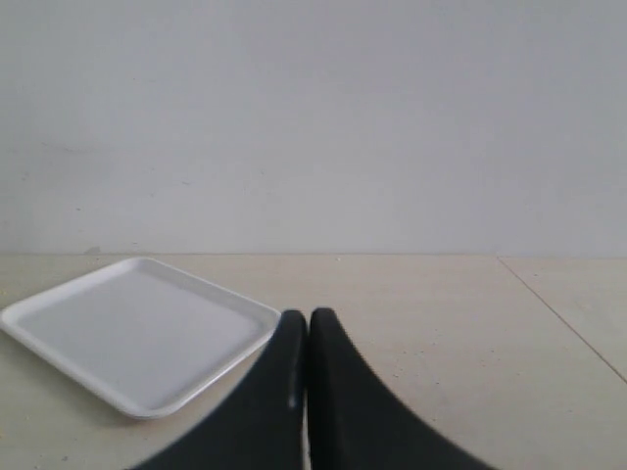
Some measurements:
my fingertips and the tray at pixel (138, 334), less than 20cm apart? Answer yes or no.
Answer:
no
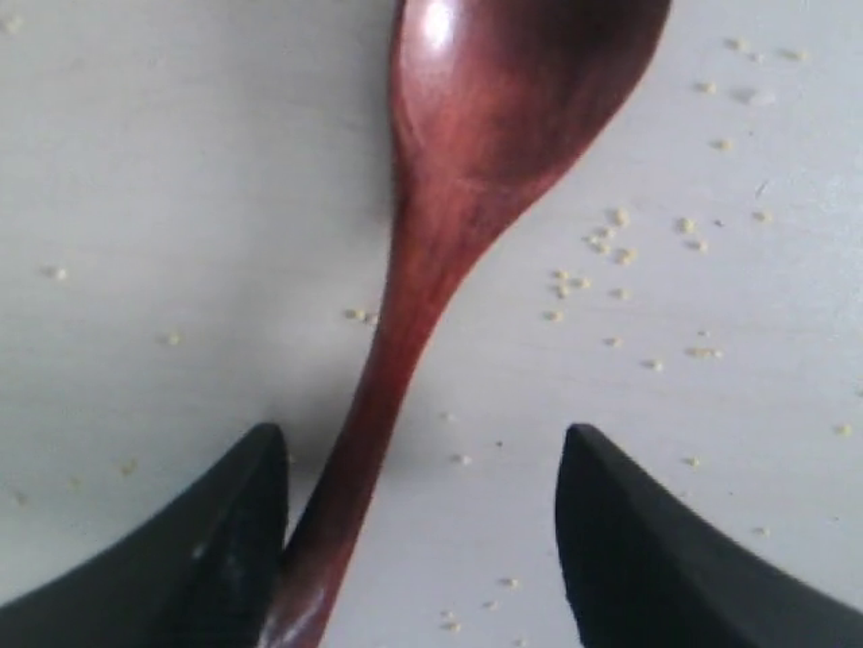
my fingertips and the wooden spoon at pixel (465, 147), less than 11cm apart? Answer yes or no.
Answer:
yes
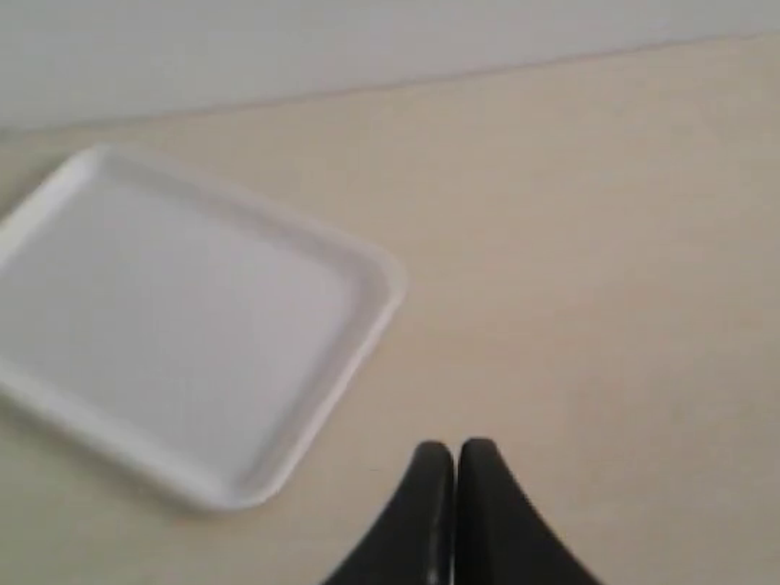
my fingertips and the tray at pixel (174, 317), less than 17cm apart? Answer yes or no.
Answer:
no
